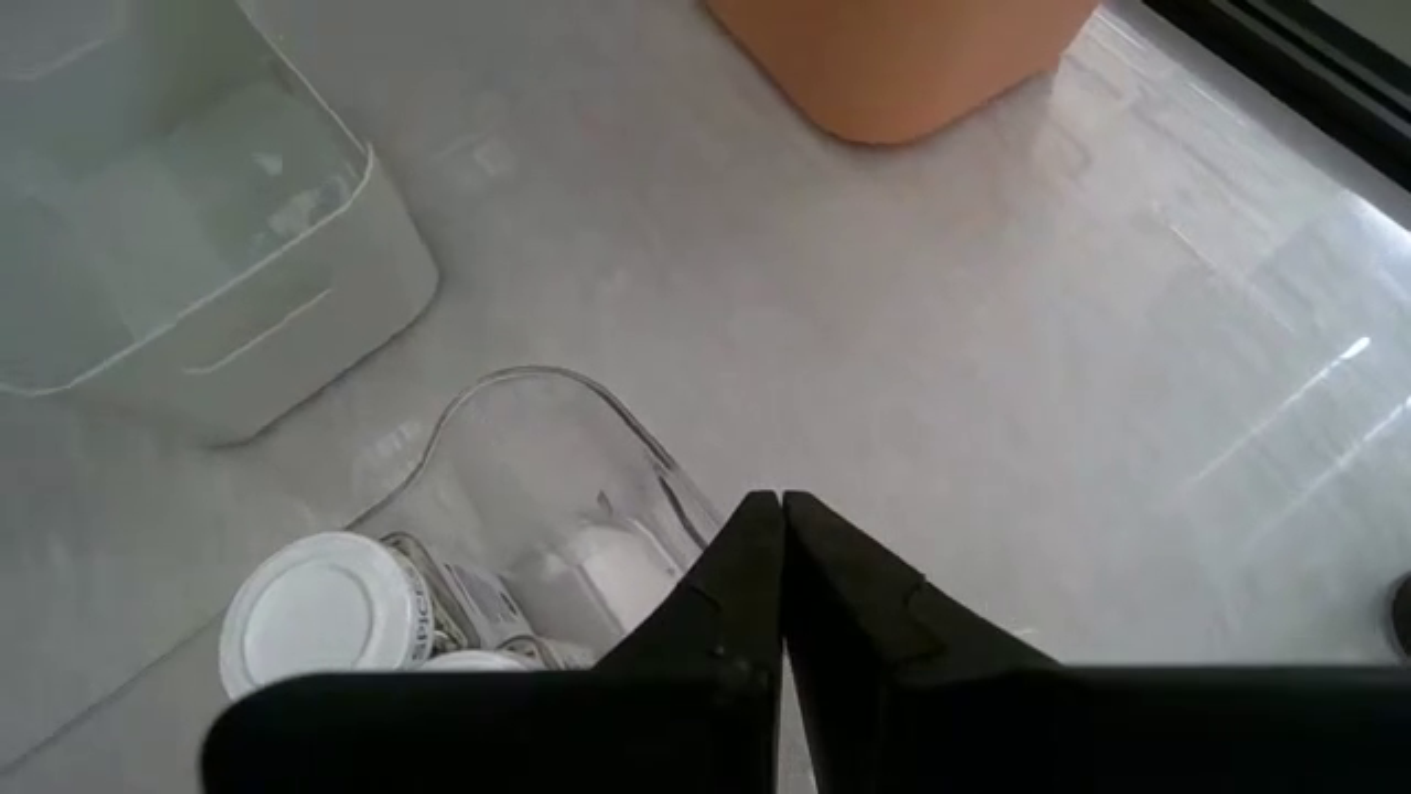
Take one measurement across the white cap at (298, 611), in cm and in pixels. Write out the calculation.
True size ≈ 4.5 cm
Edge pixels: (223, 625), (425, 589)
Size in the image = √((425 - 223)² + (625 - 589)²) = 205 px
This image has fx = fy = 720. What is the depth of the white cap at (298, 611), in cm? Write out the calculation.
Depth = focal length · true size / size in the image = 720 · 4.5 / 205 = 15.8 cm
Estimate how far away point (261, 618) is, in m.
0.164
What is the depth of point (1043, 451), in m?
0.298
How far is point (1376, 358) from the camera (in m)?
0.298
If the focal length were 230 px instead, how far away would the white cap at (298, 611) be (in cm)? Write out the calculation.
Depth = focal length · true size / size in the image = 230 · 4.5 / 205 = 5.0 cm
